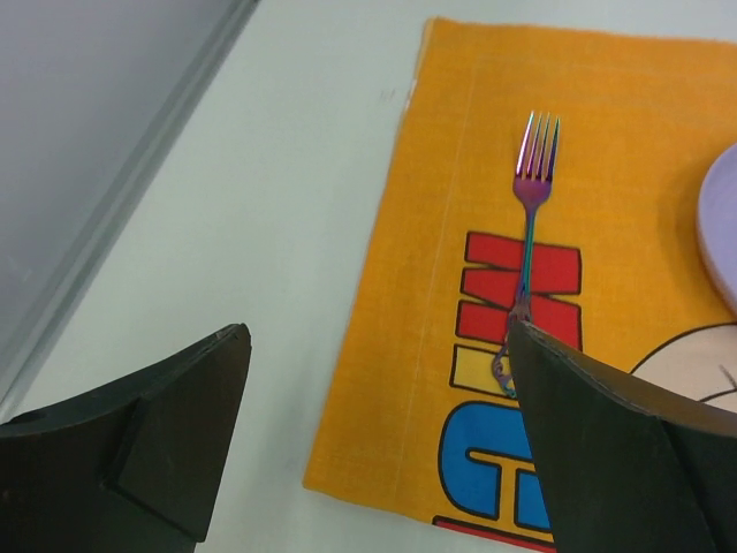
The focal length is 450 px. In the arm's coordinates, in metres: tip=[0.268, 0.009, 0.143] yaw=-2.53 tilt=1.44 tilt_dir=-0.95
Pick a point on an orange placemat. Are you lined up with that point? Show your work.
Orange placemat: pixel (420, 440)
Spot straight below the gripper: (386, 425)
Gap right in the picture ≈ 0.018 m
Gap up in the picture ≈ -0.007 m
Picture right, in the arm's axes = (cos(yaw), sin(yaw)) = (cos(-2.53), sin(-2.53)) = (-0.819, -0.574)
Picture up, in the arm's axes = (-sin(yaw), cos(yaw)) = (0.574, -0.819)
Move = gap right × picture right + gap up × picture up = 0.018 × (-0.819, -0.574) + (-0.007) × (0.574, -0.819) = (-0.019, -0.005) m
Target = tip + move = (0.268, 0.009) + (-0.019, -0.005) = (0.249, 0.004) m
Distance to move = √((-0.019)² + (-0.005)²) = 0.01965 m
Lined up (within 0.02 m)? 0.01965 < 0.02, so yes
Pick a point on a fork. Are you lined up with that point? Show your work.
Fork: pixel (531, 187)
Spot straight below the gripper: (386, 425)
Gap right in the picture ≈ 0.105 m
Gap up in the picture ≈ 0.163 m
Picture right, in the arm's axes = (cos(yaw), sin(yaw)) = (cos(-2.53), sin(-2.53)) = (-0.819, -0.574)
Picture up, in the arm's axes = (-sin(yaw), cos(yaw)) = (0.574, -0.819)
Move = gap right × picture right + gap up × picture up = 0.105 × (-0.819, -0.574) + 0.163 × (0.574, -0.819) = (0.008, -0.194) m
Target = tip + move = (0.268, 0.009) + (0.008, -0.194) = (0.276, -0.185) m
Distance to move = √(0.008² + (-0.194)²) = 0.194 m
Lined up (within 0.02 m)? 0.194 ≥ 0.02, so no
